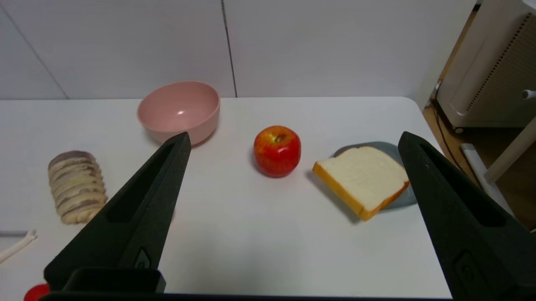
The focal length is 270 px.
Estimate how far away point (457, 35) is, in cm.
48.8
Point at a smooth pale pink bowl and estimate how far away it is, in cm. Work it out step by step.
Position in the image: (179, 109)
Edges: (138, 109), (218, 114)
Apparent span = √((218 − 138)² + (114 − 109)²) = 80 px
Actual span ≈ 15.3 cm
Distance from the camera = focal length × actual span / apparent span = 270 × 15.3 / 80 = 51.6 cm
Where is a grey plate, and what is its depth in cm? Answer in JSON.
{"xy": [406, 200], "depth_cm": 39.9}
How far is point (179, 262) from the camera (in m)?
0.370
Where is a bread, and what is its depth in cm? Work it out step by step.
Position in the image: (363, 174)
Edges: (341, 153), (391, 202)
Apparent span = √((391 − 341)² + (202 − 153)²) = 70 px
Actual span ≈ 10.2 cm
Distance from the camera = focal length × actual span / apparent span = 270 × 10.2 / 70 = 39.3 cm
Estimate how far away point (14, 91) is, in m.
0.629
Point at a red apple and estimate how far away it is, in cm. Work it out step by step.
Position in the image: (278, 144)
Edges: (277, 125), (277, 177)
Apparent span = 177 − 125 = 52 px
Actual span ≈ 8.3 cm
Distance from the camera = focal length × actual span / apparent span = 270 × 8.3 / 52 = 43.1 cm
